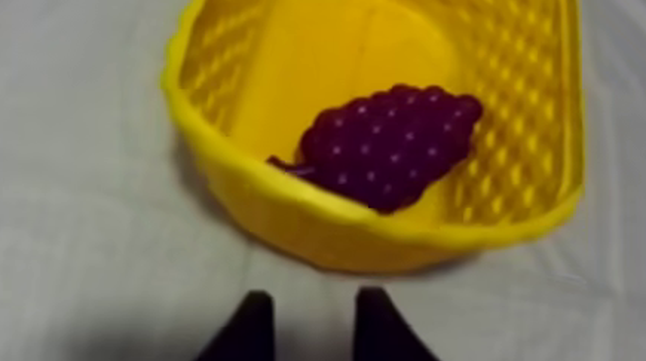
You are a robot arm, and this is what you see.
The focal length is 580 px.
- How far off is the yellow basket at pixel [517, 5] from whoever took this picture? Use centimeters.
= 32.1
- Say the depth of pixel [177, 34]. Use centimeters.
= 20.7
- Pixel [61, 165] — depth? Use centimeters.
= 28.6
- Guess how far pixel [495, 179] is from the lens. Use centimeters.
= 29.3
- Looking at this photo, what's the depth of pixel [135, 220]? Use centimeters.
= 28.4
- From where the camera is, is pixel [380, 18] the more distant one compared to pixel [235, 275]?
= yes
